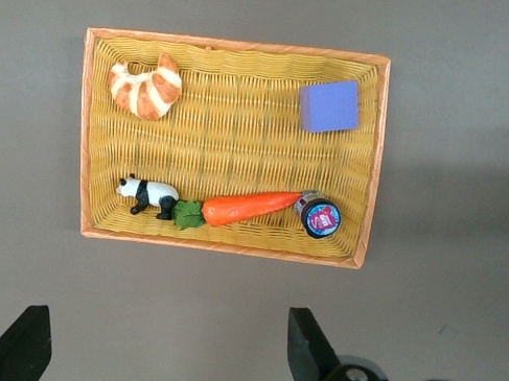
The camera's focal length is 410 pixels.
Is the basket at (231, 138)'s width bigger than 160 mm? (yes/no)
yes
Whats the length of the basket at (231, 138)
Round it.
40 cm
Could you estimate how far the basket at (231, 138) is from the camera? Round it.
60 cm
